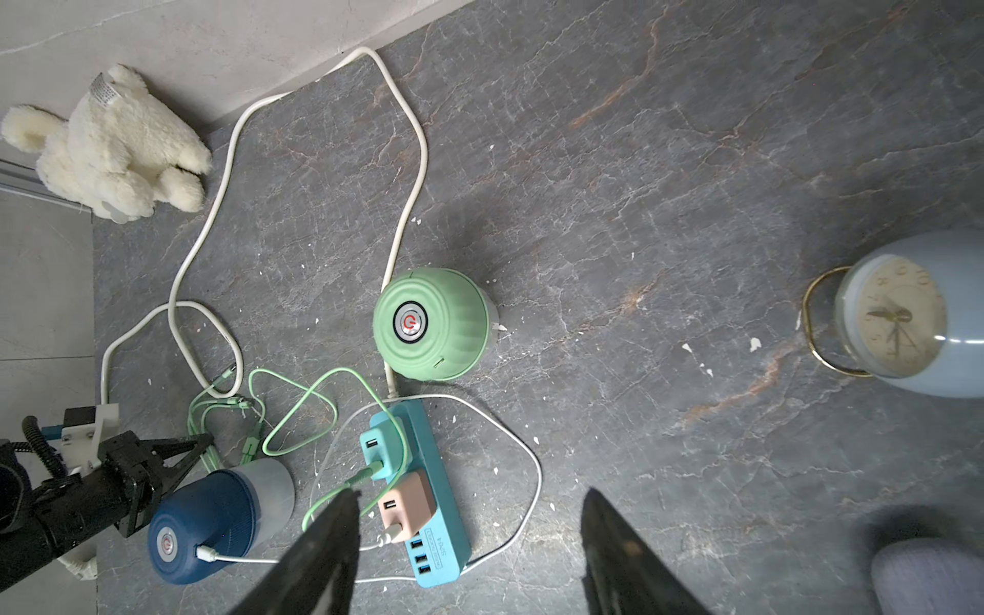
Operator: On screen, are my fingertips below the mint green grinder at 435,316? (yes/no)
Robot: Yes
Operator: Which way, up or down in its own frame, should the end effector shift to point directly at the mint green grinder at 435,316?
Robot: Down
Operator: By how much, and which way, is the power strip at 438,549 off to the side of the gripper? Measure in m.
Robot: Left 0.034 m
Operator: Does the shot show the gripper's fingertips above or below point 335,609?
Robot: Above
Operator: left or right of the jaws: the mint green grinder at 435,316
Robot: Left
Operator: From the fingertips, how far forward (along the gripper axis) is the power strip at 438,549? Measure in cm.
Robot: About 12.8 cm
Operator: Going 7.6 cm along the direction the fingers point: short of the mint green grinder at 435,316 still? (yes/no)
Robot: Yes
